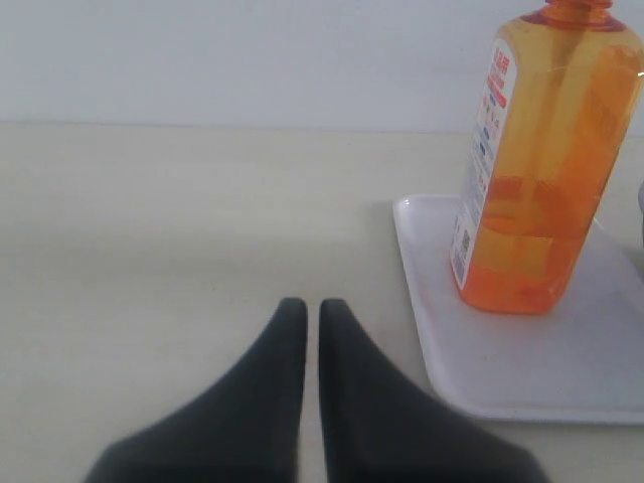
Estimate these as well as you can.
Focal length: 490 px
the spot at (61,116) camera range - 634 millimeters
distant one of the spot at (518,34), the spot at (454,139) - the spot at (454,139)
the spot at (558,280) or the spot at (34,391) nearer camera - the spot at (34,391)
the spot at (577,124) distance to camera - 303 millimeters
